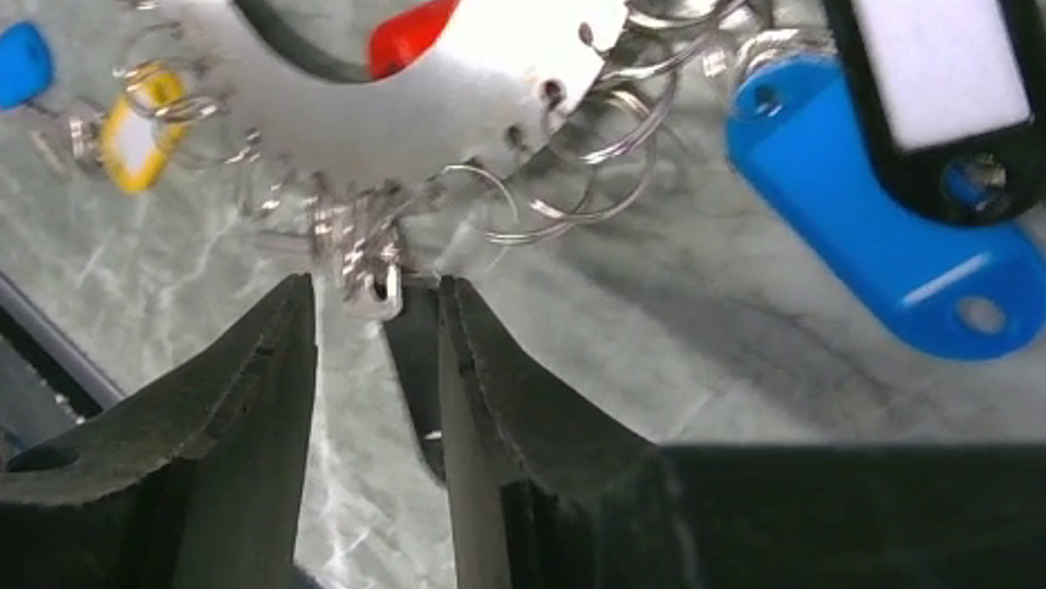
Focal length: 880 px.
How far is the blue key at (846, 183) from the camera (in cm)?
11.1
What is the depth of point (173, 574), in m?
0.063
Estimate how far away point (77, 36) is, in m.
0.258
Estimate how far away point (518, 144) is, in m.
0.156
